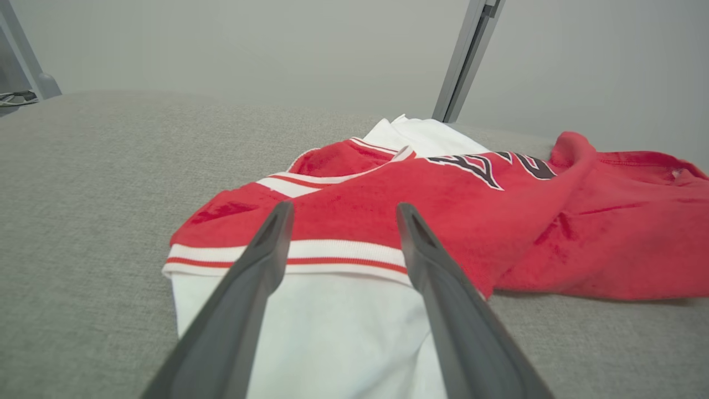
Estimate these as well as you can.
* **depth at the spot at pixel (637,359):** 137 mm
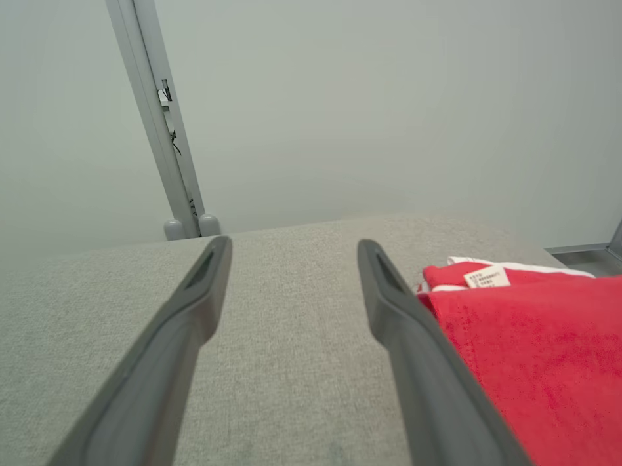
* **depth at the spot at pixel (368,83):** 564 mm
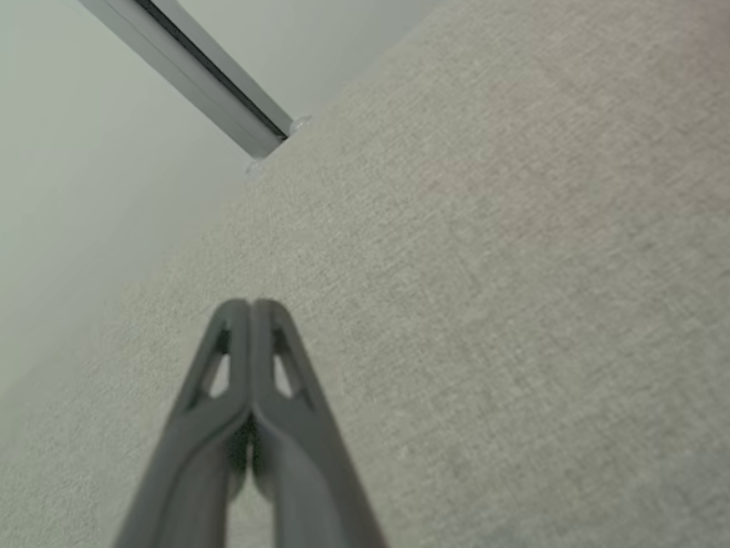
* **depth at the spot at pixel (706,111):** 200 mm
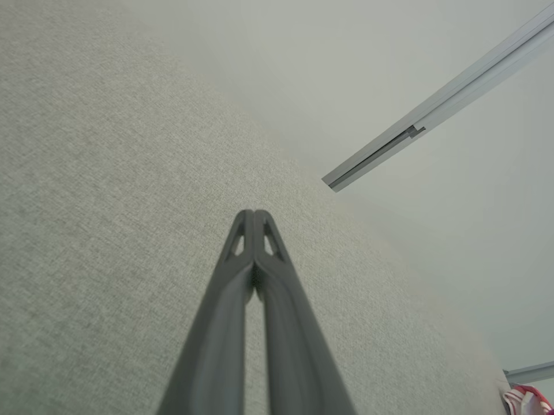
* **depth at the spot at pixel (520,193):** 715 mm
